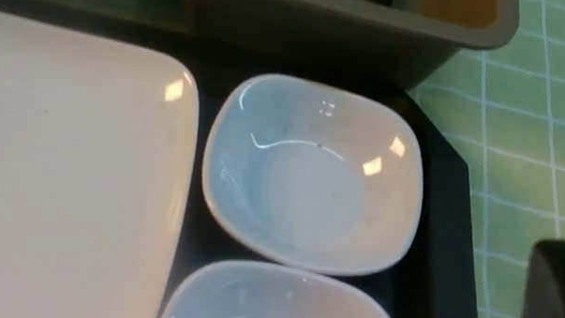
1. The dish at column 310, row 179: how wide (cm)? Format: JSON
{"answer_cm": 12.5}
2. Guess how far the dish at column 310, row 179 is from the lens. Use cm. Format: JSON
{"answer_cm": 50.1}
